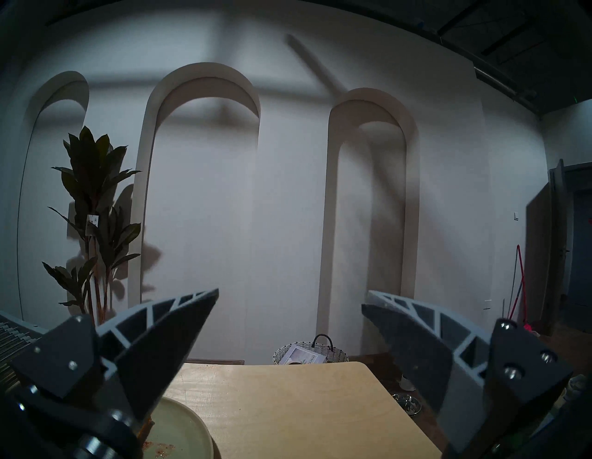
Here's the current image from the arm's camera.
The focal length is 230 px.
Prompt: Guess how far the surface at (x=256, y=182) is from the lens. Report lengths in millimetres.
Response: Roughly 1513 mm.

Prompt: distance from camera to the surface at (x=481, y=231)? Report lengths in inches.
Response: Estimated at 72.6 in.

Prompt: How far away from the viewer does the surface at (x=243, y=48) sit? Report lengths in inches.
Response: About 59.0 in from the camera.

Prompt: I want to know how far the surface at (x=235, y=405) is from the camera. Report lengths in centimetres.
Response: Estimated at 30.3 cm.

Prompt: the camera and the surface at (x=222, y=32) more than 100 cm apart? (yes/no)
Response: Yes.

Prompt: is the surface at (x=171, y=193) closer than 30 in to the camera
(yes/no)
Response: No.

